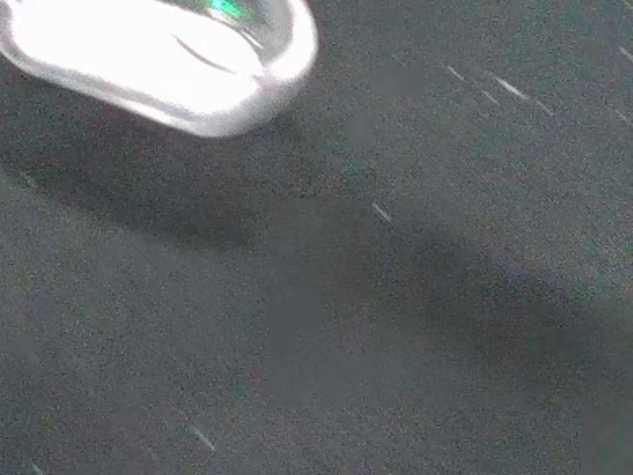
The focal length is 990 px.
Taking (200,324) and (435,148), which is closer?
(200,324)

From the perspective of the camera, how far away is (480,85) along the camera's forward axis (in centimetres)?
20.1

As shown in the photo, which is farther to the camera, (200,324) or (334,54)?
(334,54)

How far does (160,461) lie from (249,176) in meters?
0.057

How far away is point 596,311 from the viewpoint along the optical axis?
0.168 m

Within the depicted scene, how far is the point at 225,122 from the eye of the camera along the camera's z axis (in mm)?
176

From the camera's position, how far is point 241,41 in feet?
0.581

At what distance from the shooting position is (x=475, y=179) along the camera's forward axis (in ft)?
0.601

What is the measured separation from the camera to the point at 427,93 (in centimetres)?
19.6

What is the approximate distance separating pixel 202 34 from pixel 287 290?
51 millimetres

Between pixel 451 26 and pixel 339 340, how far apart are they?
0.088 metres

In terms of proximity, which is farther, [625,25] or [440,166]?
[625,25]

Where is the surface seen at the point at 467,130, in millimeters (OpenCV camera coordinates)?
(29, -20, 191)

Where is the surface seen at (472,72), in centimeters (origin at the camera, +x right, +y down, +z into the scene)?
(3.1, -3.3, 20.3)

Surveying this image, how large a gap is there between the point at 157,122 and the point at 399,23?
0.061m

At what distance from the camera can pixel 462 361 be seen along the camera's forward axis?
0.510 feet

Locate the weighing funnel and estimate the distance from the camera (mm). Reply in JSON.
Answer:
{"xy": [132, 10], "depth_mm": 176}

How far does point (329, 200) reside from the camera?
172mm
